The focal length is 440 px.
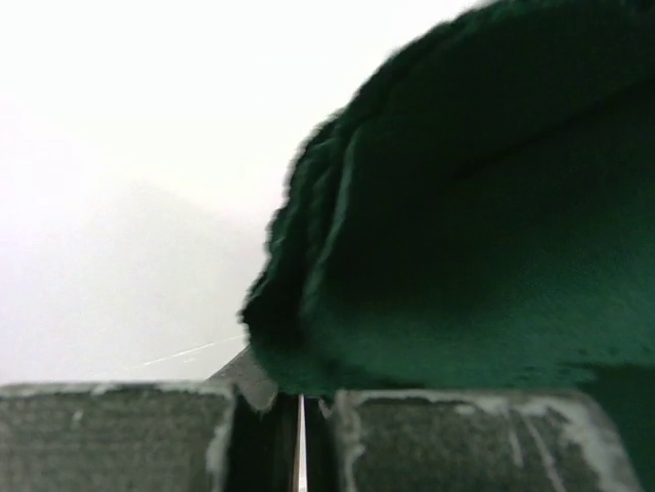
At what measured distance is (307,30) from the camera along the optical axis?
38.6cm

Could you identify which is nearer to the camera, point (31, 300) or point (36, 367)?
point (31, 300)

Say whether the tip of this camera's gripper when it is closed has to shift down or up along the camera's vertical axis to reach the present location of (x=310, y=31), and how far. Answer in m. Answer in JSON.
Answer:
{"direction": "up", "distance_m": 0.207}

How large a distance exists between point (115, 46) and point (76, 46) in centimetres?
3.7

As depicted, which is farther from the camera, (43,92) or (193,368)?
(193,368)

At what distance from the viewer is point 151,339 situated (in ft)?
1.693

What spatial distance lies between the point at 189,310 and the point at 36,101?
0.856ft

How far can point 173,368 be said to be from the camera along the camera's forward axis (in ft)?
1.741

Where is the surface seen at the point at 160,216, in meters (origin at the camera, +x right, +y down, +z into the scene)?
(-0.176, -0.031, 0.456)

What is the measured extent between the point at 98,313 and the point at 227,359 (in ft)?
0.525

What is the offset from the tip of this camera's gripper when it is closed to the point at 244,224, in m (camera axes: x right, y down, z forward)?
(-0.078, -0.041, 0.306)

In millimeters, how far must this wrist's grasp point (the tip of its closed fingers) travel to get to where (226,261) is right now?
339

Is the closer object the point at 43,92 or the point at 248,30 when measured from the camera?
the point at 248,30

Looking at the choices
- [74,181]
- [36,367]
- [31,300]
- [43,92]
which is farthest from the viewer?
[36,367]

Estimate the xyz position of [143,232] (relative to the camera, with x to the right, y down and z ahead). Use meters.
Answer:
(-0.197, -0.015, 0.464)

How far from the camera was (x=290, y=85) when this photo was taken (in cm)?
40.3

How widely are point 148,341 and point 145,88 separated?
11.30 inches

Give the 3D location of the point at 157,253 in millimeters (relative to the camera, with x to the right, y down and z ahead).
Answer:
(-185, 8, 472)

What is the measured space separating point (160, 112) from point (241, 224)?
13.3 cm

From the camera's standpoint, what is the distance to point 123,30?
1.280 feet

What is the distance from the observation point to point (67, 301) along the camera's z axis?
19.73 inches

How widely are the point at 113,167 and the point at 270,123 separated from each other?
16.9 cm

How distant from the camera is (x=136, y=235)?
46.5cm

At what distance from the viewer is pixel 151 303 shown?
1.630 feet

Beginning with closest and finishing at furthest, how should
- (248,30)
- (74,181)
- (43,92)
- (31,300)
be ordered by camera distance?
(248,30)
(43,92)
(74,181)
(31,300)

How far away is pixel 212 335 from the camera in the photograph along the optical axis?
1.671 ft
